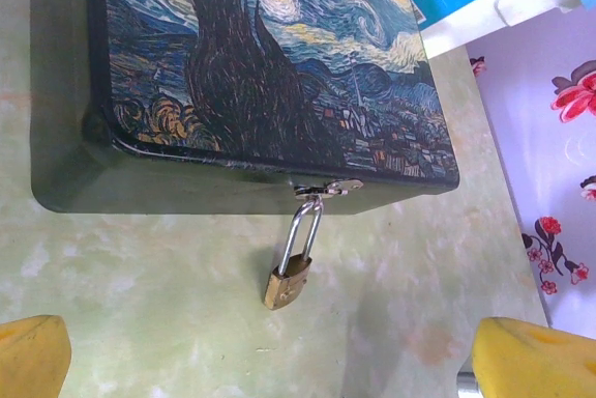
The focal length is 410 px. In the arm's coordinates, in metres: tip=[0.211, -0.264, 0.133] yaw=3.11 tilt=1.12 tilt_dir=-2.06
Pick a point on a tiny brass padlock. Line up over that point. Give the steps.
Tiny brass padlock: pixel (287, 283)
Going straight down, the gripper lands at: (87, 336)
Gap right in the picture ≈ 0.097 m
Gap up in the picture ≈ 0.034 m
Picture right, in the arm's axes = (cos(yaw), sin(yaw)) = (cos(3.11), sin(3.11)) = (-1.000, 0.032)
Picture up, in the arm's axes = (-sin(yaw), cos(yaw)) = (-0.032, -1.000)
Move = gap right × picture right + gap up × picture up = 0.097 × (-1.000, 0.032) + 0.034 × (-0.032, -1.000) = (-0.098, -0.031) m
Target = tip + move = (0.211, -0.264) + (-0.098, -0.031) = (0.113, -0.295) m
Length of the move = √((-0.098)² + (-0.031)²) = 0.103 m
Already lined up (within 0.02 m)? 0.103 ≥ 0.02, so no
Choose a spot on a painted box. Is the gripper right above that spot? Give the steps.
Painted box: pixel (259, 63)
Going straight down, the gripper lands at: (87, 336)
Gap right in the picture ≈ 0.019 m
Gap up in the picture ≈ 0.105 m
Picture right, in the arm's axes = (cos(yaw), sin(yaw)) = (cos(3.11), sin(3.11)) = (-1.000, 0.032)
Picture up, in the arm's axes = (-sin(yaw), cos(yaw)) = (-0.032, -1.000)
Move = gap right × picture right + gap up × picture up = 0.019 × (-1.000, 0.032) + 0.105 × (-0.032, -1.000) = (-0.022, -0.104) m
Target = tip + move = (0.211, -0.264) + (-0.022, -0.104) = (0.189, -0.368) m
Length of the move = √((-0.022)² + (-0.104)²) = 0.106 m
Lined up (within 0.02 m)? 0.106 ≥ 0.02, so no
